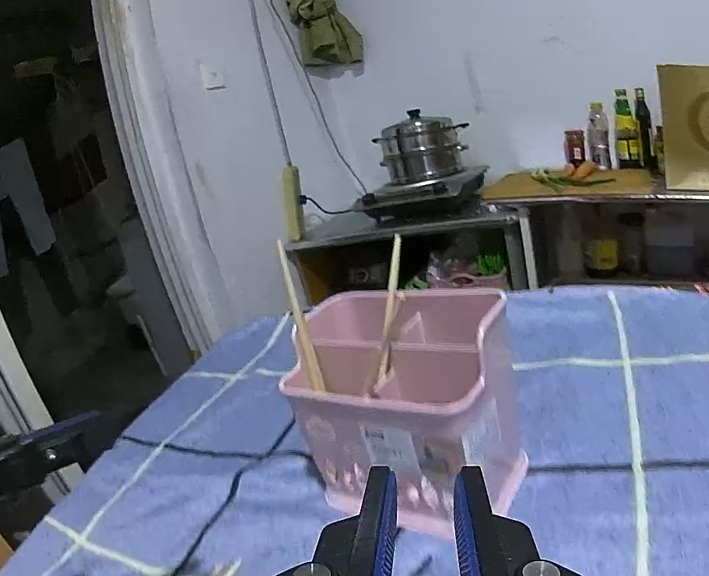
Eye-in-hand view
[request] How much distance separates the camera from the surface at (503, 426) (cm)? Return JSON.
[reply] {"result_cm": 29.7}
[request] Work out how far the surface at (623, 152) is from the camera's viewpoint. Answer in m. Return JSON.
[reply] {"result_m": 1.292}
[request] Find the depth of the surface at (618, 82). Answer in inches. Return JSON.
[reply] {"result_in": 49.7}
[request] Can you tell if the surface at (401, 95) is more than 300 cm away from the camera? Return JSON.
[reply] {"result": false}
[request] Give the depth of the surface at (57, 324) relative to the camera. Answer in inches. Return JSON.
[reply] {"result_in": 114.0}
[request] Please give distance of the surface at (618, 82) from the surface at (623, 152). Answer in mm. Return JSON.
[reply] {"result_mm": 239}
